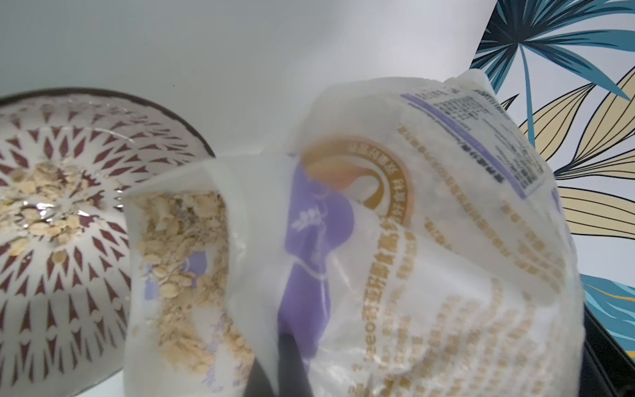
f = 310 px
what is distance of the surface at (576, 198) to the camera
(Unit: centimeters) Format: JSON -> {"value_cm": 53.7}
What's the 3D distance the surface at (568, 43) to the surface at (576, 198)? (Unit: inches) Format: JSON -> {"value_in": 8.9}
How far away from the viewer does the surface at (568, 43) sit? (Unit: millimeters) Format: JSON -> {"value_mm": 525}
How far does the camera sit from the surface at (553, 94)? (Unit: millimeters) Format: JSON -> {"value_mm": 541}
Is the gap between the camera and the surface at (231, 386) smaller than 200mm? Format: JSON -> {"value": true}
